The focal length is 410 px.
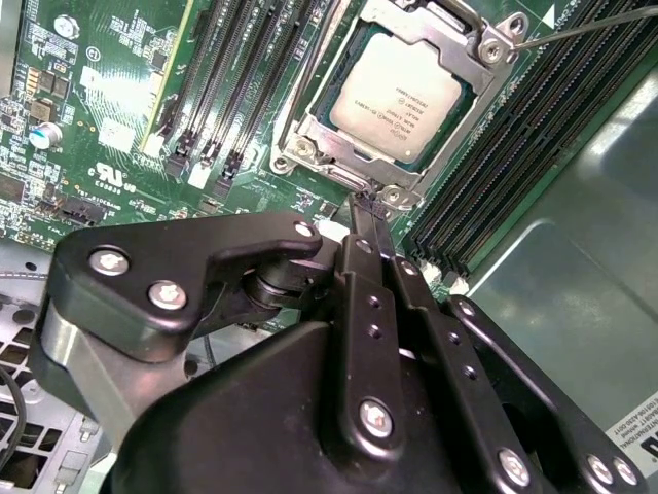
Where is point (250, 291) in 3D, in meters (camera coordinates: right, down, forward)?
(-0.021, 0.013, 0.111)

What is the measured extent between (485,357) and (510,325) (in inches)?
3.57

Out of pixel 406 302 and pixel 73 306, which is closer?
pixel 73 306

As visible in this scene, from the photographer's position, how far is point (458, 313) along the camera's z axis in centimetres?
11.7

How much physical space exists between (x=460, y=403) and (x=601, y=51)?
0.16 metres

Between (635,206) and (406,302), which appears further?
(635,206)

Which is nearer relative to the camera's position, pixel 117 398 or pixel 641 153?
pixel 117 398

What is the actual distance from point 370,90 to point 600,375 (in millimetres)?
135

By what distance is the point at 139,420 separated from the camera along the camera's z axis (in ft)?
0.19

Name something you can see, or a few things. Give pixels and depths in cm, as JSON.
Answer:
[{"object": "thin lever rod", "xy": [595, 26], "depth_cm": 12.8}, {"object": "cpu cover", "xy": [307, 135], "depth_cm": 17.0}]

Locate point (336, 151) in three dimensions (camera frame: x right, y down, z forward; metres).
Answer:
(0.004, -0.040, 0.174)

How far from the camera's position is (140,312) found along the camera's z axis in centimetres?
6.5

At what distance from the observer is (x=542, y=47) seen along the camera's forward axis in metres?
0.16

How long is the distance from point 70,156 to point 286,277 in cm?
12.8

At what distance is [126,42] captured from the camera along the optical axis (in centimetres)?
15.3

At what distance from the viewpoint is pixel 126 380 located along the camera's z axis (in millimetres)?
65

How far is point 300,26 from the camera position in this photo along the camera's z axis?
0.497 ft

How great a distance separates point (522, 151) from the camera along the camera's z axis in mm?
183
